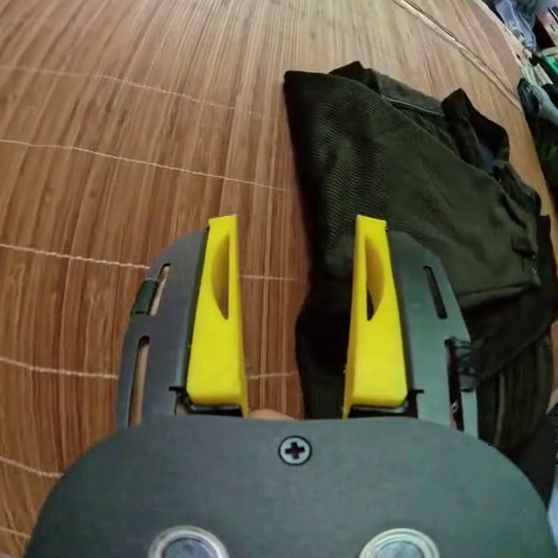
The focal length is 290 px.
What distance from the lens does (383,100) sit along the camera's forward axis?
0.312 m

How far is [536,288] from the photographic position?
544 mm

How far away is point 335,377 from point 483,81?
0.964m

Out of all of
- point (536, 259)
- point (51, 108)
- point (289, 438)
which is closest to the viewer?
point (289, 438)

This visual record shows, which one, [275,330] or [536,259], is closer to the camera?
[275,330]

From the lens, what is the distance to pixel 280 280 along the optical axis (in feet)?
0.927

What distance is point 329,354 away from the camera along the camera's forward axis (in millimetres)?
274

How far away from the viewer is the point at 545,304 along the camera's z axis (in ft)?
1.818

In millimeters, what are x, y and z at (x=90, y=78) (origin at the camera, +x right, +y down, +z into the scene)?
(-192, -186, 206)

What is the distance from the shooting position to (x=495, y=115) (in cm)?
61.3

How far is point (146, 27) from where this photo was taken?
8.97 inches

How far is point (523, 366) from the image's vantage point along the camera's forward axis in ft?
1.600

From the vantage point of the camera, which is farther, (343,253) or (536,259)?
(536,259)

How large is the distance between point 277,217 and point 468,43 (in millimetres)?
1028

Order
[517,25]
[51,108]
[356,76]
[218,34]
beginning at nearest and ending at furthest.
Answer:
[51,108], [218,34], [356,76], [517,25]

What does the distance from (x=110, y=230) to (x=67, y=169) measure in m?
0.069

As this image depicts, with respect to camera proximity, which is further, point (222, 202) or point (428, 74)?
point (428, 74)

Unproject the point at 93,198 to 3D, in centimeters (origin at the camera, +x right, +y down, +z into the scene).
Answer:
(-15.9, -6.1, 21.2)

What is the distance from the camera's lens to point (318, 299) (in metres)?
0.261

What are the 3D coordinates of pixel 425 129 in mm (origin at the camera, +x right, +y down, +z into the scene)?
(222, -216, 363)

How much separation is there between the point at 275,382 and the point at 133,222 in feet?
0.629

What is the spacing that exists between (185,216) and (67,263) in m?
0.110

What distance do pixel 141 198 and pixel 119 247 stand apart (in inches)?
1.80
